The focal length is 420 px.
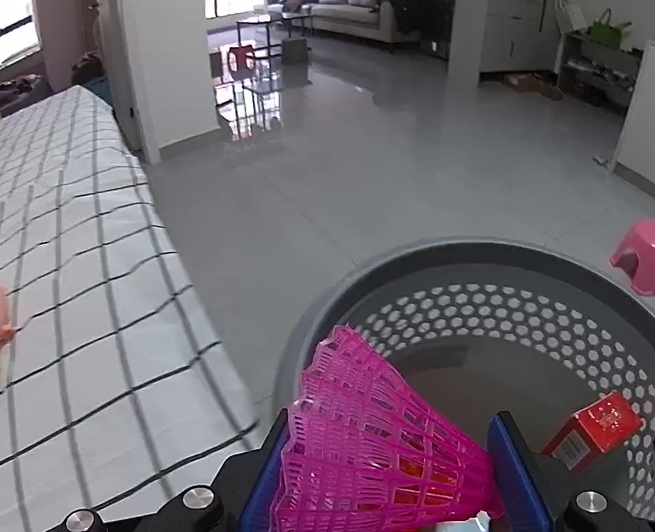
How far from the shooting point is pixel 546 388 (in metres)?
0.309

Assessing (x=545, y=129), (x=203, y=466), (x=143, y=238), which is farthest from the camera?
(x=545, y=129)

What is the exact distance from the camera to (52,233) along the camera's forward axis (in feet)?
0.966

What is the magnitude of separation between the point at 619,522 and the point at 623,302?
24.7 centimetres

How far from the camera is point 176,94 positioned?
2047 millimetres

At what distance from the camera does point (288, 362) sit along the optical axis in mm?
212

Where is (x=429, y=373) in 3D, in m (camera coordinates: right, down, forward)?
(0.087, 0.093, 0.349)

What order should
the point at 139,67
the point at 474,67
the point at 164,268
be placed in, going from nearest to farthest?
the point at 164,268 < the point at 139,67 < the point at 474,67

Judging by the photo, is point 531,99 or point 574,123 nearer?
point 574,123

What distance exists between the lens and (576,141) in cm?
226.8

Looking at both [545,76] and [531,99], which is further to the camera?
[545,76]

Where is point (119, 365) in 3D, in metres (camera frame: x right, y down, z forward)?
(-0.107, 0.046, 0.190)

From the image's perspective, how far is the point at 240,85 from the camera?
323.8 centimetres

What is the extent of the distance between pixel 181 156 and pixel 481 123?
1.795 m

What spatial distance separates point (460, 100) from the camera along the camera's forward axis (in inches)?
109.02

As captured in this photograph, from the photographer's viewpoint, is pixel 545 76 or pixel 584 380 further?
pixel 545 76

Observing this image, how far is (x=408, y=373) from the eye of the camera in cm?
34.3

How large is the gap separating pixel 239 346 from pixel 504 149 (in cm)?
177.4

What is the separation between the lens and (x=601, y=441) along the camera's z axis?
207mm

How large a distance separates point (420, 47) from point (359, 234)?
339.8 cm

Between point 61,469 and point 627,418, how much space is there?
335 millimetres

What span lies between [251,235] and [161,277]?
1.344m

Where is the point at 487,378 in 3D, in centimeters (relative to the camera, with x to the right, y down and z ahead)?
(14.1, 9.9, 34.4)
